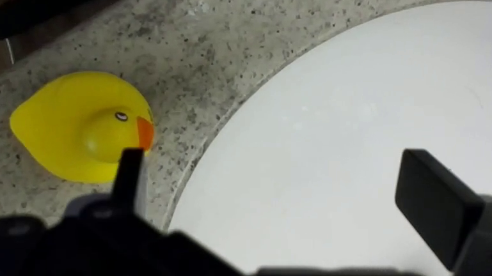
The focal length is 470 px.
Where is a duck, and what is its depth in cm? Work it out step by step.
Position in the image: (83, 119)
Edges: (40, 164), (134, 87)
Size in pixels = sqrt((134 - 40)^2 + (164 - 87)^2) = 122 px
Physical size: about 7.8 cm
Depth = focal length * physical size / size in pixels = 470 * 7.8 / 122 = 30.0 cm
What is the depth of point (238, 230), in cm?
35.4
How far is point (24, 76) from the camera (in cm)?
32.3
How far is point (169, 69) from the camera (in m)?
0.332
